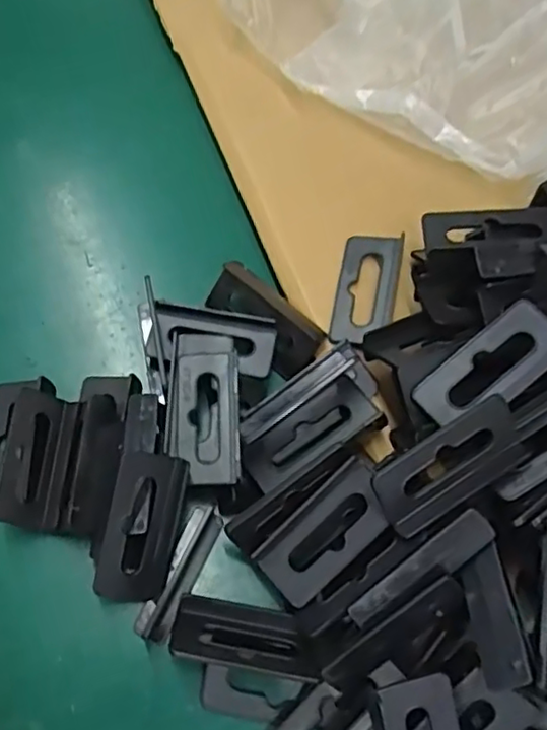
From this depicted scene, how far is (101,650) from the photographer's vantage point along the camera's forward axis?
0.209 meters

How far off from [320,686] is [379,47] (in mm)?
261

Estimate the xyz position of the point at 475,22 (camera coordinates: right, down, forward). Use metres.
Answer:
(0.087, -0.149, 0.308)

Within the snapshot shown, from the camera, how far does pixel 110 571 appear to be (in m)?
0.202

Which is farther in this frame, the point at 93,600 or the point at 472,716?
the point at 93,600

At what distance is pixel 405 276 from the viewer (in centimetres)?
26.4

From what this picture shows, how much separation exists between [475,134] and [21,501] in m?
0.230

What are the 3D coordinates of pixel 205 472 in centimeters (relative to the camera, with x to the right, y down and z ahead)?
(-2.3, 3.6, 21.5)

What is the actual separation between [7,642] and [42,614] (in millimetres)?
14

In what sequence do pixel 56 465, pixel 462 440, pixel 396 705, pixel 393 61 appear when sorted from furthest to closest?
pixel 393 61 > pixel 56 465 > pixel 462 440 > pixel 396 705

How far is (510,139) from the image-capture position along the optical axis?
28.2 cm

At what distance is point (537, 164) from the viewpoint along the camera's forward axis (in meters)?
0.272

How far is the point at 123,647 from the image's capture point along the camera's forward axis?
8.27 inches

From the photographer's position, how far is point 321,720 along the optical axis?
19.5 cm

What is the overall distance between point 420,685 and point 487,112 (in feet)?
0.751

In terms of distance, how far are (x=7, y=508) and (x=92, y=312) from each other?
85mm

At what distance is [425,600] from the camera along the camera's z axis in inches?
7.42

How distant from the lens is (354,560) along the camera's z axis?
0.655 ft

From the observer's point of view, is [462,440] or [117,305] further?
[117,305]

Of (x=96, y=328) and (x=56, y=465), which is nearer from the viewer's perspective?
(x=56, y=465)

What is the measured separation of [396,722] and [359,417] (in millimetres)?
92

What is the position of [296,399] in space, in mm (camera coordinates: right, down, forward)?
(8, 12, 230)

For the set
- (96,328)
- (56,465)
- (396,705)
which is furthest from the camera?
(96,328)
